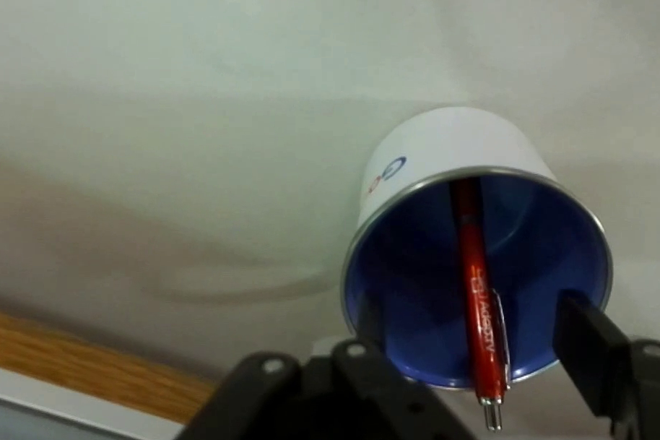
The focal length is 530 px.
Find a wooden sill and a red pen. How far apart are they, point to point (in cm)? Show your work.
Wooden sill: pixel (49, 354), depth: about 20.1 cm
Red pen: pixel (479, 304), depth: about 20.6 cm
Gap in the image plane: about 16.5 cm
Depth gap = 20.6 - 20.1 = 0.5 cm
Distance = sqrt(gap in the image plane^2 + depth gap^2) = sqrt(16.5^2 + 0.5^2) = 16.5 cm
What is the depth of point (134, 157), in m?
0.249
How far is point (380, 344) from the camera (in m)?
0.131
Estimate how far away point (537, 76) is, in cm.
23.1
